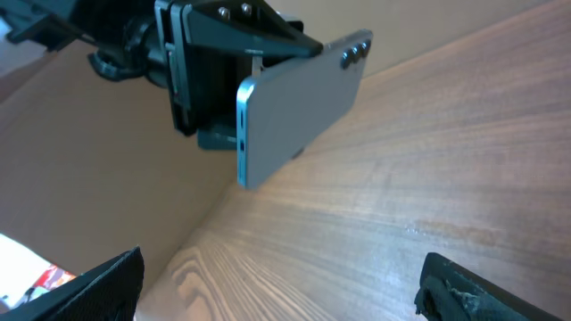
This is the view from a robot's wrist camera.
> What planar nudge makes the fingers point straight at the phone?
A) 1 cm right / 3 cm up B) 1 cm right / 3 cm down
A) 1 cm right / 3 cm up
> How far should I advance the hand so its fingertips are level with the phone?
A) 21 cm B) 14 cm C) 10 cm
C) 10 cm
